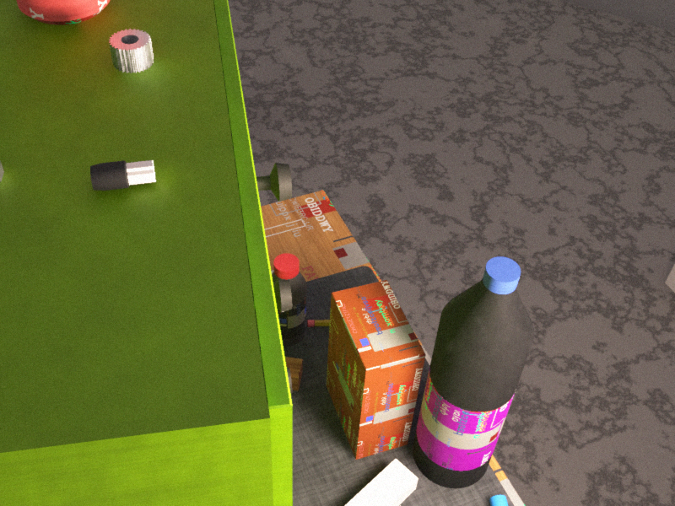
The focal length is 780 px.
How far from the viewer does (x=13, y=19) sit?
56.5cm

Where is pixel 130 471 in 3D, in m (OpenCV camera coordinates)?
(-0.094, 0.100, 0.354)

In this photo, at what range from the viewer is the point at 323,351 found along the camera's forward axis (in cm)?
98.9

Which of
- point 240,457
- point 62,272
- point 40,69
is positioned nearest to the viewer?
point 240,457

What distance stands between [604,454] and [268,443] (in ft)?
5.133

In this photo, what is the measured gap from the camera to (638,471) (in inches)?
67.67

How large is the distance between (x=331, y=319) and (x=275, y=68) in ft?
6.745

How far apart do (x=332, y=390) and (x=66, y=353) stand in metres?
0.588

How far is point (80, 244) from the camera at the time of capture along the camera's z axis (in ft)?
1.351

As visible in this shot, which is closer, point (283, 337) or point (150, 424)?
point (150, 424)

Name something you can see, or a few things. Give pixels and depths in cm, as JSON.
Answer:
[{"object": "bottle", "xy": [472, 377], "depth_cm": 71.6}, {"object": "gear", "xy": [131, 51], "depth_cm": 51.2}, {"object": "box", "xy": [373, 368], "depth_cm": 76.1}, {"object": "plug", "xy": [121, 174], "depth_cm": 43.4}]

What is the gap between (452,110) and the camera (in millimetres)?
2635

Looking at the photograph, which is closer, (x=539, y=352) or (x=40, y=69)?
(x=40, y=69)

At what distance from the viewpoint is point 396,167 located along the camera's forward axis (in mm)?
2412

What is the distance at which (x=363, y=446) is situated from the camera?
2.845ft

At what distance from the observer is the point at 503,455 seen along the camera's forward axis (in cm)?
173.1

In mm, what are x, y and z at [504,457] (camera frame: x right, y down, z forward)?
(369, 454, 1728)

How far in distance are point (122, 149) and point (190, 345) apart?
15.6cm
